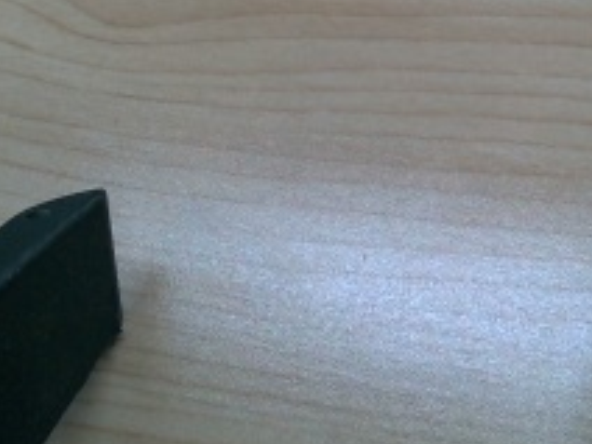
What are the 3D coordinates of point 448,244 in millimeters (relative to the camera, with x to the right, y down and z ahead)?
(34, 5, 134)

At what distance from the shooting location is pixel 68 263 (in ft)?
0.284

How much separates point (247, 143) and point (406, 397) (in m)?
0.069

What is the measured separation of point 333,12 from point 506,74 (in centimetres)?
5.0

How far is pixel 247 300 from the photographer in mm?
133

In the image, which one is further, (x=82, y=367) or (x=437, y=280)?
(x=437, y=280)

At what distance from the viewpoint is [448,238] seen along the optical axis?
5.30 inches

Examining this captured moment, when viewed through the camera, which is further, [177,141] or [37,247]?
[177,141]

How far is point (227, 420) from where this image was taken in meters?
0.123

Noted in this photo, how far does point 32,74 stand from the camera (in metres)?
0.162

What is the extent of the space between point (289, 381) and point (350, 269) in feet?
0.087

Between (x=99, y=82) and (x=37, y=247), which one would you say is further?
(x=99, y=82)

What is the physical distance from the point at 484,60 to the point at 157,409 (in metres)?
0.114

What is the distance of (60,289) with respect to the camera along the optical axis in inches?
3.35

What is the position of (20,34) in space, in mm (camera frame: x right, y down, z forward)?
(-74, -51, 168)

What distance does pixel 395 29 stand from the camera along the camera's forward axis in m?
0.160

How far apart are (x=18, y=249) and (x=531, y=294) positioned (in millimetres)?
99

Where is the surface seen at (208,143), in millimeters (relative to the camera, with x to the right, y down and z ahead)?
(-21, -19, 150)

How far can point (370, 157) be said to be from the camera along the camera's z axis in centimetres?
14.5

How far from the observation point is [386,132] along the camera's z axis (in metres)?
0.147
